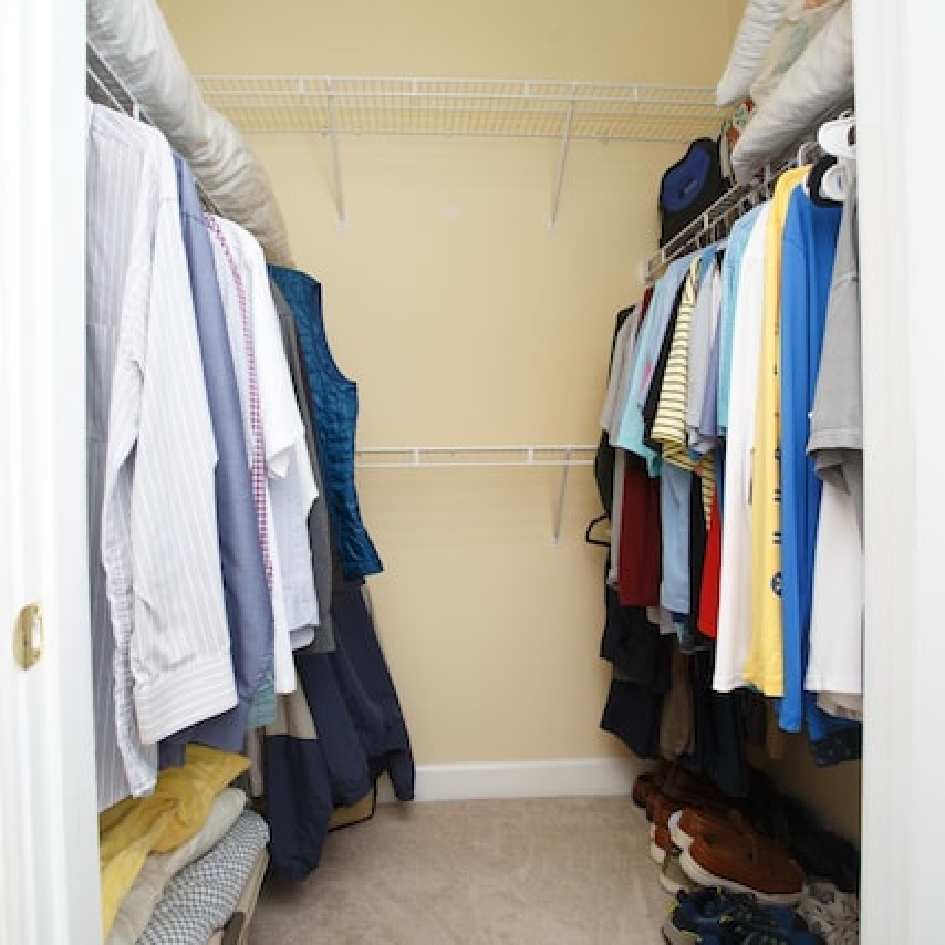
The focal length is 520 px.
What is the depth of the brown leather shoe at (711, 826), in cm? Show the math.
Edges: (671, 840), (752, 827)
Actual size across the line of sight ≈ 20.6 cm
Size in pixels = √((752 − 671)² + (840 − 827)²) = 82 px
Distance = focal length × actual size / size in pixels = 520 × 20.6 / 82 = 130.6 cm
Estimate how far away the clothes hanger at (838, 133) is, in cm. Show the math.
Edges: (844, 112), (843, 160)
Actual size across the line of sight ≈ 6.8 cm
Size in pixels = √((844 − 843)² + (160 − 112)²) = 48 px
Distance = focal length × actual size / size in pixels = 520 × 6.8 / 48 = 73.7 cm
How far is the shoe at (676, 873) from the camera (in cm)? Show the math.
Edges: (669, 850), (692, 890)
Actual size across the line of sight ≈ 11.2 cm
Size in pixels = √((692 − 669)² + (890 − 850)²) = 46 px
Distance = focal length × actual size / size in pixels = 520 × 11.2 / 46 = 126.6 cm
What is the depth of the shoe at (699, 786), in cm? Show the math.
Edges: (659, 765), (732, 806)
Actual size across the line of sight ≈ 24.5 cm
Size in pixels = √((732 − 659)² + (806 − 765)²) = 84 px
Distance = focal length × actual size / size in pixels = 520 × 24.5 / 84 = 151.7 cm
